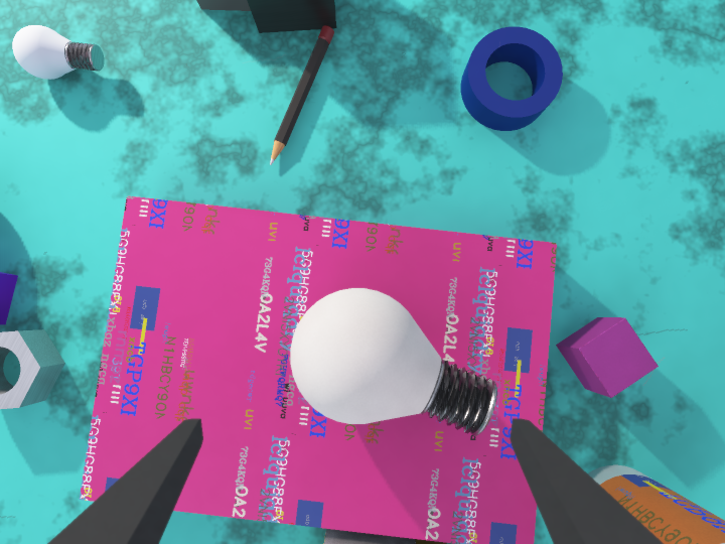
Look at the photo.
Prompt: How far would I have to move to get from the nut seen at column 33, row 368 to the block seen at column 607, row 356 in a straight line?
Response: 0.287 m.

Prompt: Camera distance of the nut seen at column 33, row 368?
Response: 0.239 m.

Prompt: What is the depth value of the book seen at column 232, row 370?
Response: 0.234 m.

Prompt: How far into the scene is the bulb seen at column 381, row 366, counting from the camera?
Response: 0.179 m.

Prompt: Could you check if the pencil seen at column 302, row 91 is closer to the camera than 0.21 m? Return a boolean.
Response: False

